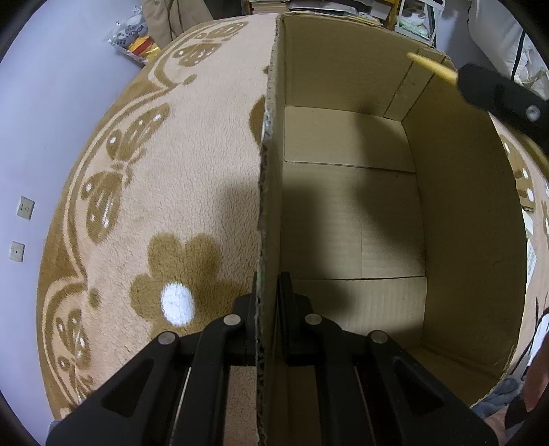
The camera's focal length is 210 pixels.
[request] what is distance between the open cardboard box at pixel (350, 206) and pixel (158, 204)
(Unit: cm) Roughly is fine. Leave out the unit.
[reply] 17
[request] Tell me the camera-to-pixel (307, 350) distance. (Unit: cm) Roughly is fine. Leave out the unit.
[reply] 7
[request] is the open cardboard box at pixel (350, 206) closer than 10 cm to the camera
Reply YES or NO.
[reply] NO
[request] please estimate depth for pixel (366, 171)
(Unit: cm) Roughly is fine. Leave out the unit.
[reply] 17
